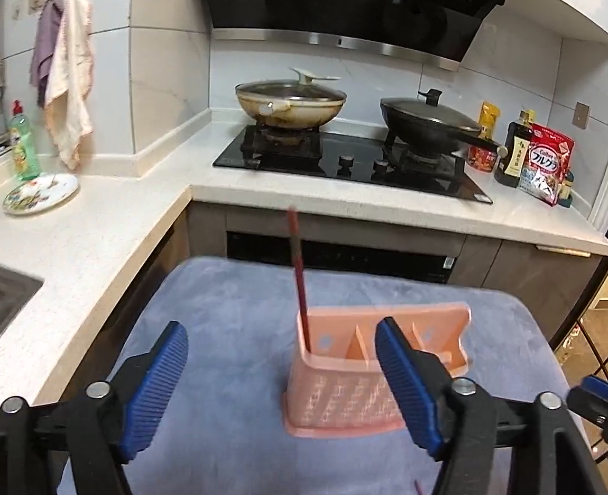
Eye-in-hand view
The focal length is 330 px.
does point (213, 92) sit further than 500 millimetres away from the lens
yes

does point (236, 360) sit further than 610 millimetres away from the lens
no

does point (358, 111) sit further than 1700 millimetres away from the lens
no

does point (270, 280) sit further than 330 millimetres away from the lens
yes

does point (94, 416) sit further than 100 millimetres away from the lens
no

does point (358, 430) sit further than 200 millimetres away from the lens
yes

